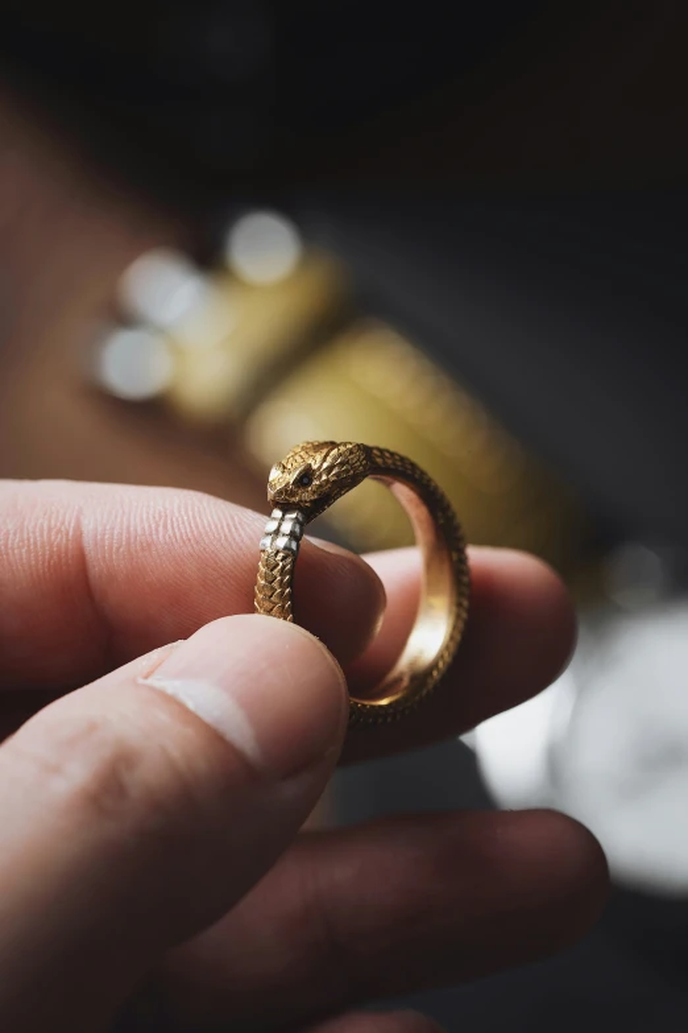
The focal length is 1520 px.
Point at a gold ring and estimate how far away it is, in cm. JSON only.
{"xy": [432, 536], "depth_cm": 13.3}
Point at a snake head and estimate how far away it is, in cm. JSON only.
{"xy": [316, 475], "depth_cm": 11.6}
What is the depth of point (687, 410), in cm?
19.4
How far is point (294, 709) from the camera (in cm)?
10.2
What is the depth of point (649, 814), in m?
0.160
